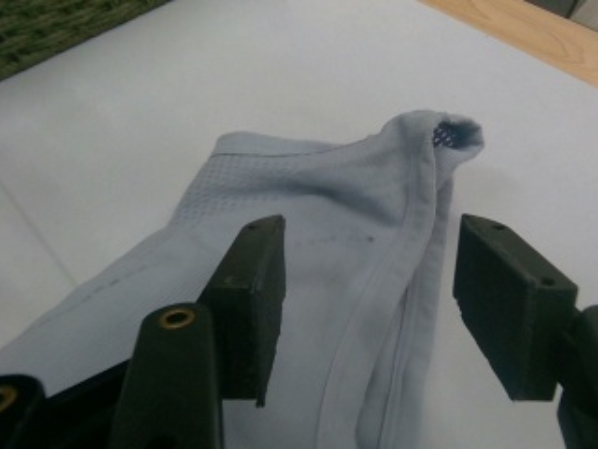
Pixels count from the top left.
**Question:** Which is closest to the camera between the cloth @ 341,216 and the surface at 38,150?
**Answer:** I'd say the cloth @ 341,216.

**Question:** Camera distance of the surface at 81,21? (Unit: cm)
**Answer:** The surface at 81,21 sits about 28.6 cm away.

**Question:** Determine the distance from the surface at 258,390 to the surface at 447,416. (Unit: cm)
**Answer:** 11.2 cm

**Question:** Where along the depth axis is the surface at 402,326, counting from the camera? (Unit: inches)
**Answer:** I'd estimate 6.7 in.

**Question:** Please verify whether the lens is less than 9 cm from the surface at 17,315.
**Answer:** Nope

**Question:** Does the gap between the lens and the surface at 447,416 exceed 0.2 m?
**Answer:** Nope

